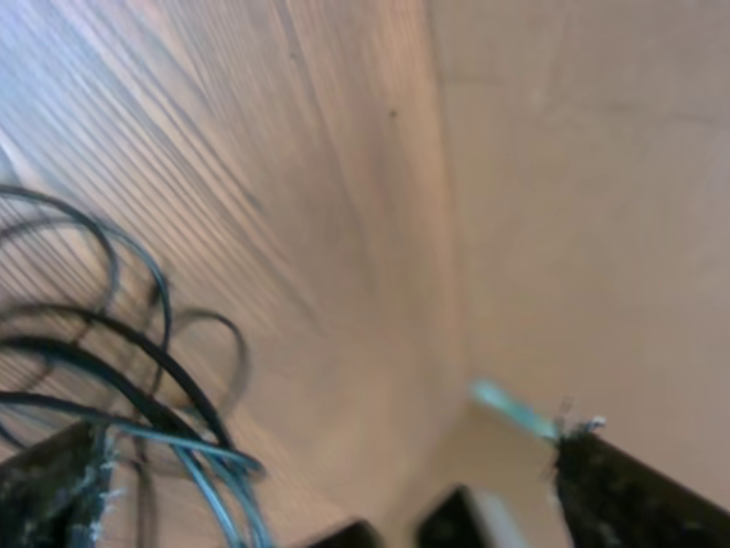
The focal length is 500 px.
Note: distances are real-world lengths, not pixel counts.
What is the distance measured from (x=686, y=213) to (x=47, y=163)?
1.703 feet

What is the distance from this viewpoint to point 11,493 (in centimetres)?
6.5

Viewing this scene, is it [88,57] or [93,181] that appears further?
[93,181]

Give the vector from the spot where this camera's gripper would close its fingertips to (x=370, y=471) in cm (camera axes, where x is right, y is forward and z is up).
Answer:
(1.4, 73.0, -29.5)

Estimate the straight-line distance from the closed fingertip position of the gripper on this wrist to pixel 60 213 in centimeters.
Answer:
28.5

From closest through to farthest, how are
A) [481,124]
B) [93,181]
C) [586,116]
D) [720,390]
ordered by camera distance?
[93,181] → [586,116] → [481,124] → [720,390]

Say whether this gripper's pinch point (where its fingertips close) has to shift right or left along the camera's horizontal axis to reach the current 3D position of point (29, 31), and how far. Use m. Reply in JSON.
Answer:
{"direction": "left", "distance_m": 0.173}

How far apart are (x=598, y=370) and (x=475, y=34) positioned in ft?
1.64

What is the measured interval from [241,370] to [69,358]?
173 mm

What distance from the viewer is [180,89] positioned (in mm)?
327

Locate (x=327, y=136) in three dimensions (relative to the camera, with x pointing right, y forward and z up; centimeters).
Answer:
(-3.4, 44.8, 12.5)

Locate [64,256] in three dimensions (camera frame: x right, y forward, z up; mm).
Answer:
(-196, 311, 11)

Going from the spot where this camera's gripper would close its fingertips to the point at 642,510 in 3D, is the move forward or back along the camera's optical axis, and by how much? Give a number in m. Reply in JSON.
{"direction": "back", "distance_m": 0.023}

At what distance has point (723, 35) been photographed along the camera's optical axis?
1.164ft

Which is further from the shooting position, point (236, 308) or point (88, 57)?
point (236, 308)

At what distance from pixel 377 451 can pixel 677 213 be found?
0.56 metres

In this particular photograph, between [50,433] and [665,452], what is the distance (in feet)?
2.63

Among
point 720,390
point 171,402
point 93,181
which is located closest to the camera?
point 93,181

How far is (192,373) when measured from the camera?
43.6 centimetres

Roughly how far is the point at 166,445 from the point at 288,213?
0.24m

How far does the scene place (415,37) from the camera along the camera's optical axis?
0.49m

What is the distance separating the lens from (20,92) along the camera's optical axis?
0.26m

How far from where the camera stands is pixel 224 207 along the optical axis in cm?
39.1

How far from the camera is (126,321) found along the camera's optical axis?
0.36m

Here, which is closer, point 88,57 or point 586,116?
point 88,57

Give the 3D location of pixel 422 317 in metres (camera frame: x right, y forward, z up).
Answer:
(0.083, 0.737, -0.064)

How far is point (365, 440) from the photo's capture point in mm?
765
